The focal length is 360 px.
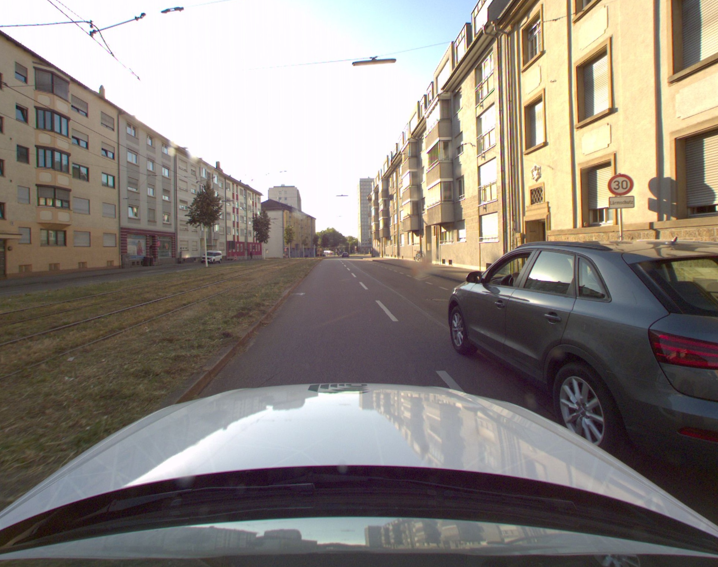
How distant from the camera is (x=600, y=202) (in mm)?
11870

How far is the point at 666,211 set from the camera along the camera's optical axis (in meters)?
9.43

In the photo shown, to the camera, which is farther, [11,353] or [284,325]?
[284,325]

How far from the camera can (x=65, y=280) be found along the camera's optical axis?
77.3ft

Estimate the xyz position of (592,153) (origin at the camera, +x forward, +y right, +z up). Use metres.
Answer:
(11.66, 7.36, 4.12)

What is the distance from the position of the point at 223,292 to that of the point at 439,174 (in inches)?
674

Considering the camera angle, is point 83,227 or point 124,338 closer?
point 124,338

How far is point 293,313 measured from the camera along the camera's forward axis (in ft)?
28.6

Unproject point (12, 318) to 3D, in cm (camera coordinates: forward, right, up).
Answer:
(811, -825, -83)

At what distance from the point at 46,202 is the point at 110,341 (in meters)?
26.8

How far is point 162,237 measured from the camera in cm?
4204

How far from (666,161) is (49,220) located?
3355 centimetres

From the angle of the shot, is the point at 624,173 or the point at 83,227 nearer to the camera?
the point at 624,173

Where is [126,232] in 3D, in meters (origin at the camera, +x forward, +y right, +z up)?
(34.36, -23.54, 5.06)

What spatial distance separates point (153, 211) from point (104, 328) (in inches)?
1545

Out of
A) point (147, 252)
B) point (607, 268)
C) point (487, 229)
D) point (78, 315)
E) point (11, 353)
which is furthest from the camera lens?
point (147, 252)

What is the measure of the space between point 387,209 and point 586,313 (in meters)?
50.8

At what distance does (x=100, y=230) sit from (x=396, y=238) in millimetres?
32786

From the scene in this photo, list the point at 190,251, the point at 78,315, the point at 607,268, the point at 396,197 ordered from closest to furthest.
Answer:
the point at 607,268, the point at 78,315, the point at 396,197, the point at 190,251

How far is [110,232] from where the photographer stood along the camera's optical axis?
105 feet

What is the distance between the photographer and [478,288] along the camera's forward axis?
4581 mm

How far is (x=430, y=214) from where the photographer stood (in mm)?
26517

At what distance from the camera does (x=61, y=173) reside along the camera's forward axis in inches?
973
